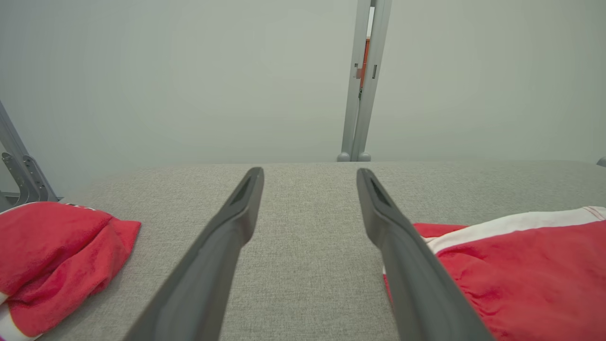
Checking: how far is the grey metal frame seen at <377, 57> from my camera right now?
about 59.3 cm
